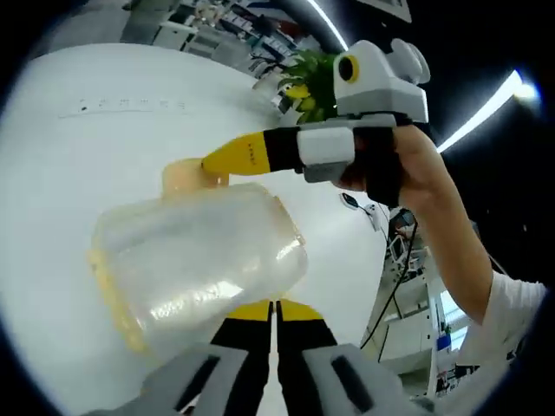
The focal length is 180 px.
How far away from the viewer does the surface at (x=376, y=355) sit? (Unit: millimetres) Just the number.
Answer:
1633
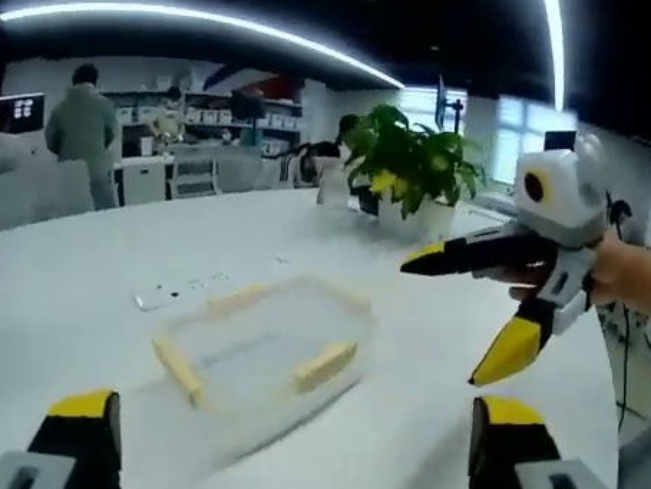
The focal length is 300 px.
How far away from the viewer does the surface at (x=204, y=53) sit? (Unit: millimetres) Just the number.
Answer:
4515
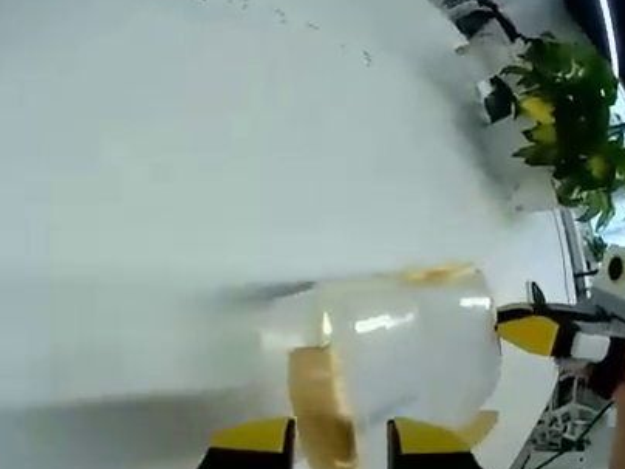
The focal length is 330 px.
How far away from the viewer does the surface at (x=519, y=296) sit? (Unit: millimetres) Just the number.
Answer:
501
